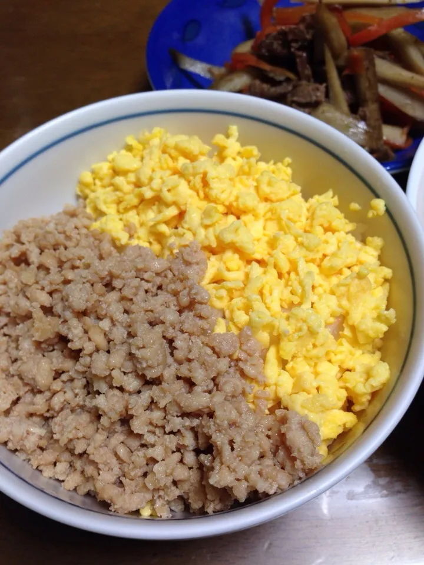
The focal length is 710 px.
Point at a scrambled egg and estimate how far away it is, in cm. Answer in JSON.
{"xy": [261, 263], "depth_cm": 21.3}
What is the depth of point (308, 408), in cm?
19.1
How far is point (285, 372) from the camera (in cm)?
19.6
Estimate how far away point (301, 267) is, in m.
0.20
